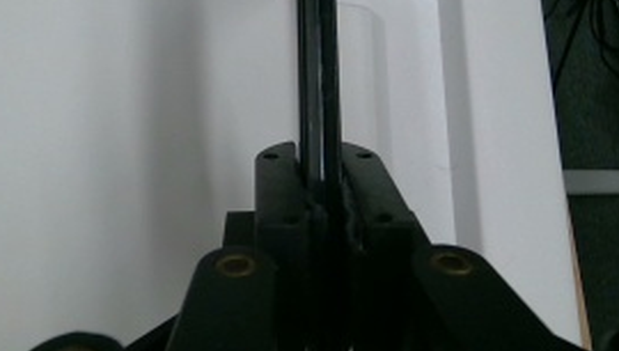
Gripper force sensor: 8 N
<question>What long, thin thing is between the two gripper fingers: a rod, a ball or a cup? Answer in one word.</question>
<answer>Rod</answer>
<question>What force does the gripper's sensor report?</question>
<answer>8 newtons</answer>
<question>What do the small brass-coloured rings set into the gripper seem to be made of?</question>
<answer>They seem to be made of metal.</answer>
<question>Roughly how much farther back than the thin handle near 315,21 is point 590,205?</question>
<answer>51.9 inches</answer>
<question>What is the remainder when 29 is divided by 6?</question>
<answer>The remainder is 5.</answer>
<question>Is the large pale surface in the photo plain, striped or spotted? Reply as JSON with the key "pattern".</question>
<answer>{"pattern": "plain"}</answer>
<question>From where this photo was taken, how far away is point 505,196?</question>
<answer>9.8 inches</answer>
